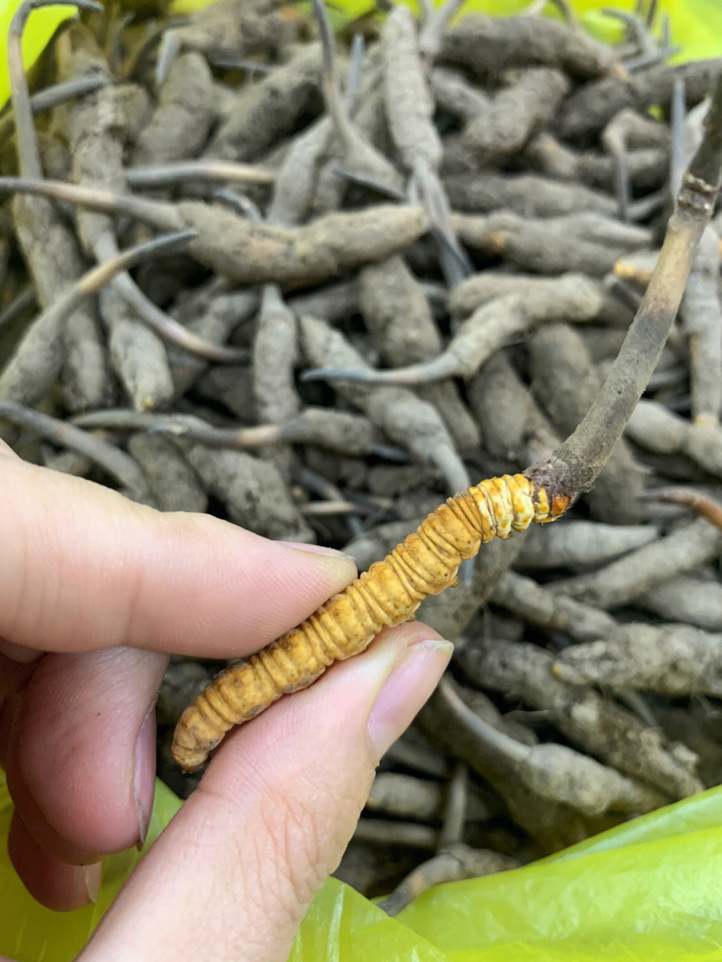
Question: Measure the straight-line distance from the spot at pixel column 307, row 776 to the spot at pixel column 25, row 593. Use cm. Format: JSON
Answer: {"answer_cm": 3}

Question: Measure the straight-line distance from the spot at pixel column 614, row 764 to the dried cordyceps specimen located at column 364, row 607. Use cm. Format: JSON
Answer: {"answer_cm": 6}

Question: closer one? the spot at pixel column 614, row 764 / the dried cordyceps specimen located at column 364, row 607
Format: JSON
Answer: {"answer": "dried cordyceps specimen located at column 364, row 607"}

Question: Quick one: depth of the spot at pixel column 307, row 776? Use cm. Format: JSON
Answer: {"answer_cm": 8}

Question: What distance is the spot at pixel column 25, row 593 from the camera at? Use cm. Format: JSON
Answer: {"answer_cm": 9}

